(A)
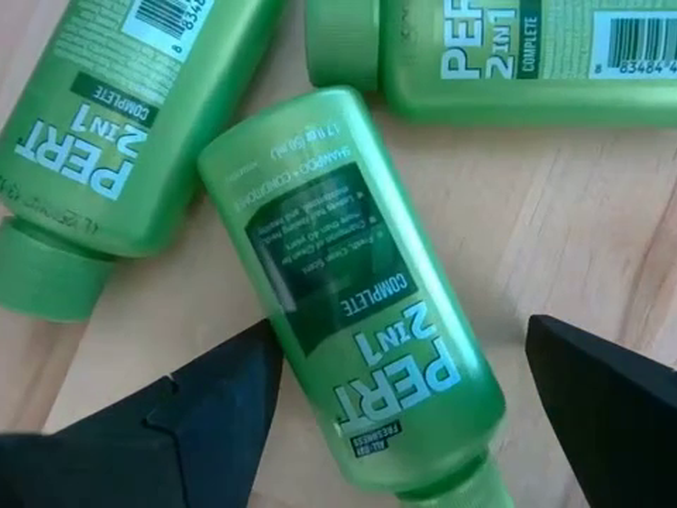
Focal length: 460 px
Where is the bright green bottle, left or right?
left
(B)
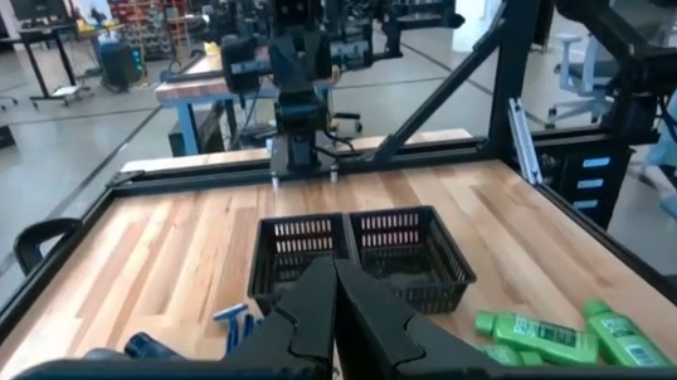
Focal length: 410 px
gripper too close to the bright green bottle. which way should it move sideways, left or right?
left
